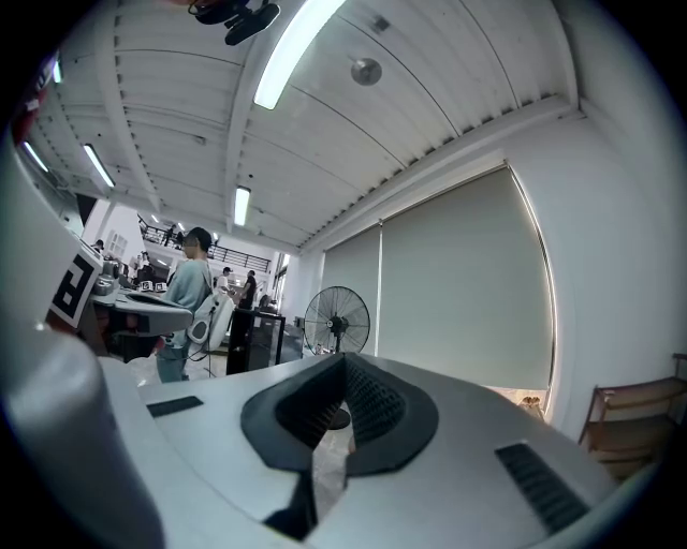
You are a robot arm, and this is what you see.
Along the camera's viewing axis, the spot at (423, 150) is 1.47 metres out.
The distance between the lens and the spot at (249, 338) is 1.50 metres.
In camera coordinates, the spot at (205, 359) has a depth of 2.03 metres.
The spot at (444, 309) lies at a distance from the spot at (249, 338) of about 1.97 metres.
